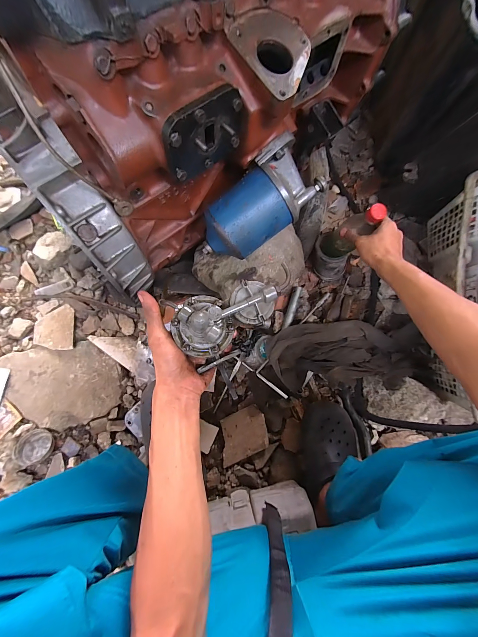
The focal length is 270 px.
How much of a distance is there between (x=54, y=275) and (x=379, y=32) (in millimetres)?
853

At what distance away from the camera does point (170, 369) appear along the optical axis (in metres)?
0.32

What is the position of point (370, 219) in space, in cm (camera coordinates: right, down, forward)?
(23.4, -17.6, 47.8)

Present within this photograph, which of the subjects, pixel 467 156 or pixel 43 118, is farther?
pixel 467 156

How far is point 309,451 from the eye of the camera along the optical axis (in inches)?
23.52

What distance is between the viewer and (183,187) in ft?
1.49

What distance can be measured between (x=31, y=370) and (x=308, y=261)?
30.15 inches

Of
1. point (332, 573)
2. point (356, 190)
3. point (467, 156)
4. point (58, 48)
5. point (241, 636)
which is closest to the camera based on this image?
point (58, 48)

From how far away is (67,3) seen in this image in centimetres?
22.9

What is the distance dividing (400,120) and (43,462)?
118.0 cm

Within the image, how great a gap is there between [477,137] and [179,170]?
1.738 feet

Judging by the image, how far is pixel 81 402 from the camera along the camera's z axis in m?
0.64

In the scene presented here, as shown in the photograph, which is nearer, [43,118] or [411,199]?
[43,118]

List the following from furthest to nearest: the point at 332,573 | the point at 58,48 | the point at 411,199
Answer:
the point at 411,199
the point at 332,573
the point at 58,48

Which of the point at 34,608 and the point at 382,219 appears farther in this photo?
the point at 382,219

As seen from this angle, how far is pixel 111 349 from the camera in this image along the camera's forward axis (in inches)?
27.19

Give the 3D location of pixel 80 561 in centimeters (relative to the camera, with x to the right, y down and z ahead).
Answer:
(-17.1, 26.1, 28.9)

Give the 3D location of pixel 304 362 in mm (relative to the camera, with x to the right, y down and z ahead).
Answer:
(162, 108, 658)

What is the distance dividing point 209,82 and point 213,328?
293mm

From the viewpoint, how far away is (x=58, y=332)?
68.4 cm

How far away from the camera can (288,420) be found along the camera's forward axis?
2.113ft

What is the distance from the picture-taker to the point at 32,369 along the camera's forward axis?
26.06 inches

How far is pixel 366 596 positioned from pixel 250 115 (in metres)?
0.58
